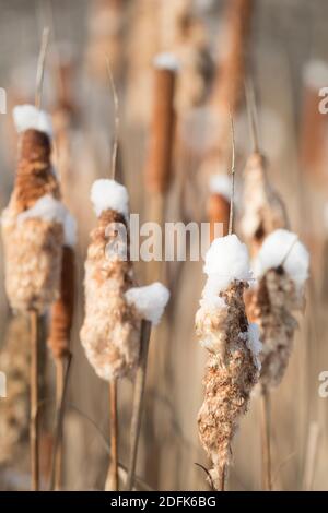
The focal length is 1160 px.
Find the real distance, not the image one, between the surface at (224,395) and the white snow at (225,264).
9.8 centimetres
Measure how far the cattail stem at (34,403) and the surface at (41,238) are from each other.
14.9 centimetres
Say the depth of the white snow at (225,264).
87.1 centimetres
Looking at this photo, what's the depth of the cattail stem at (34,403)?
102.6 centimetres
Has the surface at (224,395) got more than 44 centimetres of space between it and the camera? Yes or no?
yes
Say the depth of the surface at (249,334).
87.5 centimetres
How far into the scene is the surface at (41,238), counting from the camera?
99.3 centimetres
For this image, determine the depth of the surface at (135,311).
94.4 centimetres
